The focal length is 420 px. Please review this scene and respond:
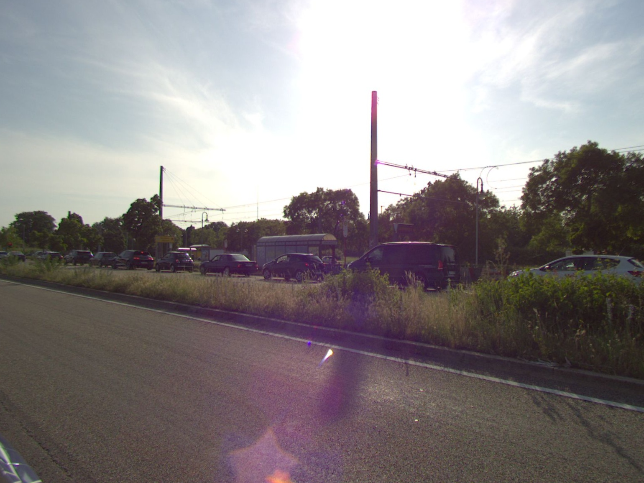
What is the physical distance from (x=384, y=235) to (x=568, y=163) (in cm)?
2343

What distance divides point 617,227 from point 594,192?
103 inches

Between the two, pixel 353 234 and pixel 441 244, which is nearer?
pixel 441 244

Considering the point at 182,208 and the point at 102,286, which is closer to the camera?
the point at 102,286

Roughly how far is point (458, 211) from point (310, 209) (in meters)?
19.2

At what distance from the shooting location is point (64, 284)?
52.0ft

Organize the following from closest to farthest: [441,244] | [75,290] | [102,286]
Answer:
[102,286] → [75,290] → [441,244]

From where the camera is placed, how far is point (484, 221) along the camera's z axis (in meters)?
37.6

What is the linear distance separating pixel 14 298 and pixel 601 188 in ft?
113

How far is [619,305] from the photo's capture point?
5.12 meters

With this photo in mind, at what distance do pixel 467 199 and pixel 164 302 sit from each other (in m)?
31.3

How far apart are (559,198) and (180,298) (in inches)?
1051

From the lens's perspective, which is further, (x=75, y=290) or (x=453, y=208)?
(x=453, y=208)

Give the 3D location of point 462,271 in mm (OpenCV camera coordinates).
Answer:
(6377, 1321, 18784)

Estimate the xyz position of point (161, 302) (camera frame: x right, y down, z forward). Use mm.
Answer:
(-3990, 1475, 10453)

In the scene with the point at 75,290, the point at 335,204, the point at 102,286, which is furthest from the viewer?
the point at 335,204

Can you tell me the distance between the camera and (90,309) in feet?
34.1

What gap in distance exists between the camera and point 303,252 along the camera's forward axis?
3062cm

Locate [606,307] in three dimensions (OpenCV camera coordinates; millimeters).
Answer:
(3576, 809, 5177)

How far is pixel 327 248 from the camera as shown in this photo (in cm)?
2975

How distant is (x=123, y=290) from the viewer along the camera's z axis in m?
12.3

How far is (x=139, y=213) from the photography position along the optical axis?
42953mm

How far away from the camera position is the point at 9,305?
11339 mm
